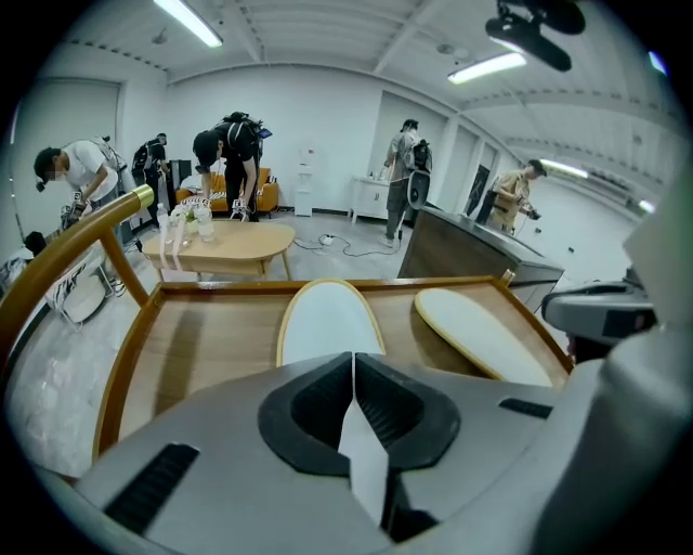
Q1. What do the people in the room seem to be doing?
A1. Handling objects at separate spots

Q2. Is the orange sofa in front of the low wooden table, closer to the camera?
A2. No, the orange sofa is behind the low wooden table.

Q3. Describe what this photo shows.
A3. A wide fisheye view from a gripper looks over a wooden tray-like surface with a raised rim, where two pale rounded pieces with yellowish edges lie. Behind it is a bright room with white walls and ceiling lights, a low wooden table, an orange sofa and a dark counter. Several people, some wearing backpacks, are standing or bending over around the room.

Q4. Estimate the true distance between the low oval table at column 222, row 244 and the dark counter at column 466, row 244. (Unit: centimeters)
A4. 103.8

Q5. Camera distance of the dark counter at column 466, row 244 in centimeters?
A5. 44.3

Q6. how far behind the spot at column 486, row 278, depth-wise, is the low oval table at column 222, row 244 in centimeters?
A6. 38.0

